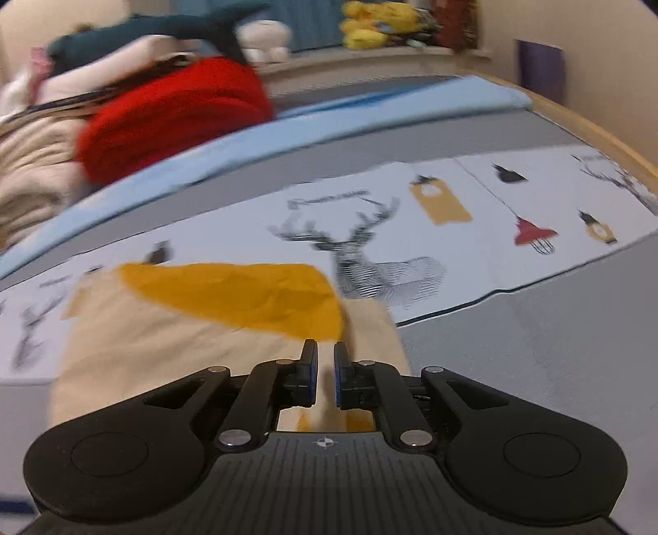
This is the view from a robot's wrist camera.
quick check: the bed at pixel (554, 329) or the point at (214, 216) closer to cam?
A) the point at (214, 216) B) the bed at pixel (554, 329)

B) the bed at pixel (554, 329)

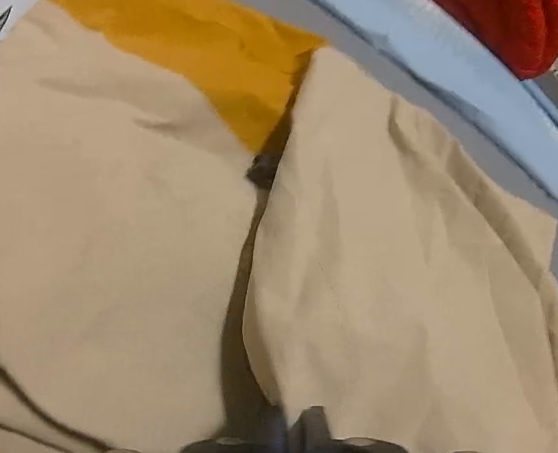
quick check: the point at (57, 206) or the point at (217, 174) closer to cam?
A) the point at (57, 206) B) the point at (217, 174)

A) the point at (57, 206)

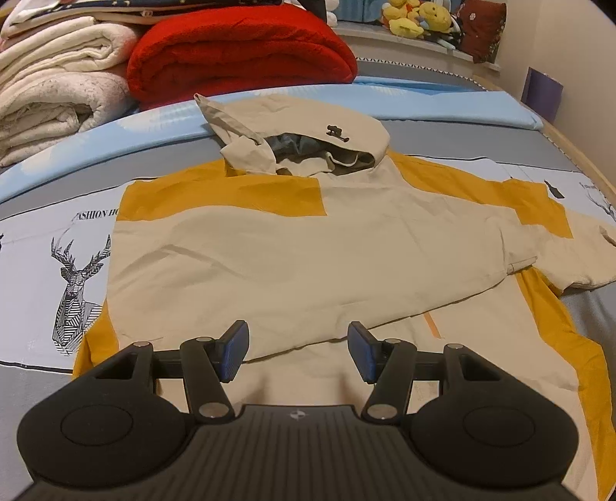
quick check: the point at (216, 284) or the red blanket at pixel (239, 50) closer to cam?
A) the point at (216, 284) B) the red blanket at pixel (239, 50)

A) the point at (216, 284)

